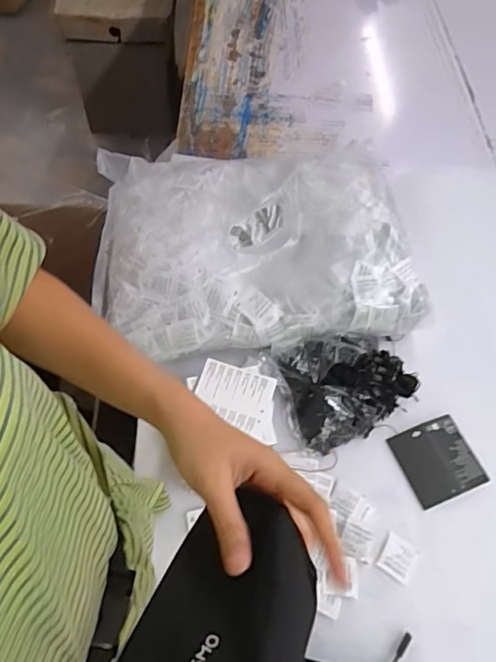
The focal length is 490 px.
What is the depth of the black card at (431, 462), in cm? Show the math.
Endpoints: (418, 424), (457, 497)
Real size ≈ 10.1 cm
Size in pixels = sqrt((457 - 418)^2 + (497 - 424)^2) = 83 px
Depth = focal length * real size / size in pixels = 490 * 10.1 / 83 = 59.6 cm
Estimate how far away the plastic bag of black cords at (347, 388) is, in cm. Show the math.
Endpoints: (295, 430), (417, 377)
Real size ≈ 17.0 cm
Size in pixels = sqrt((417 - 295)^2 + (430 - 377)^2) = 133 px
Depth = focal length * real size / size in pixels = 490 * 17.0 / 133 = 62.6 cm
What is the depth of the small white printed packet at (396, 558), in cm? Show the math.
Endpoints: (380, 548), (413, 571)
Real size ≈ 4.5 cm
Size in pixels = sqrt((413 - 380)^2 + (571 - 548)^2) = 40 px
Depth = focal length * real size / size in pixels = 490 * 4.5 / 40 = 55.1 cm
